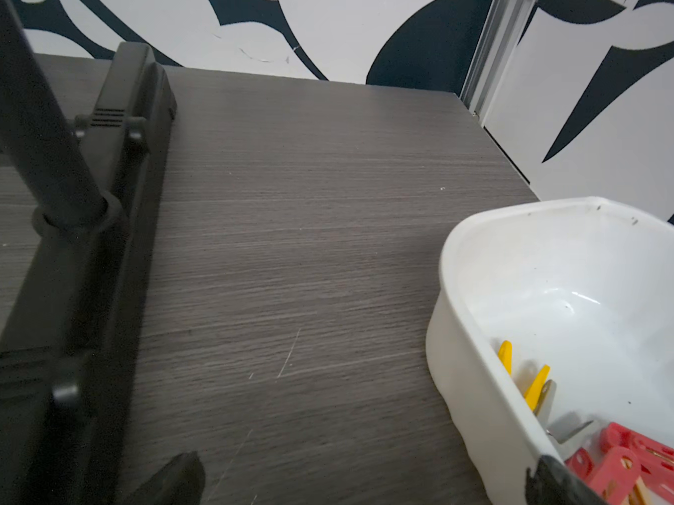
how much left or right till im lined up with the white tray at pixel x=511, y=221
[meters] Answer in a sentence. Compared with the fingertips, the white tray at pixel x=511, y=221 sits off to the side by 0.070 meters to the right.
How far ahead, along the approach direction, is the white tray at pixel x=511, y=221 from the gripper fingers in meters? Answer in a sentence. The white tray at pixel x=511, y=221 lies ahead of the gripper tips, along the gripper axis, by 0.110 meters.
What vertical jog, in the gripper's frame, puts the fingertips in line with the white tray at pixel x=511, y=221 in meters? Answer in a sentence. The gripper's vertical error to the white tray at pixel x=511, y=221, expressed in its own frame, is 0.034 meters up.
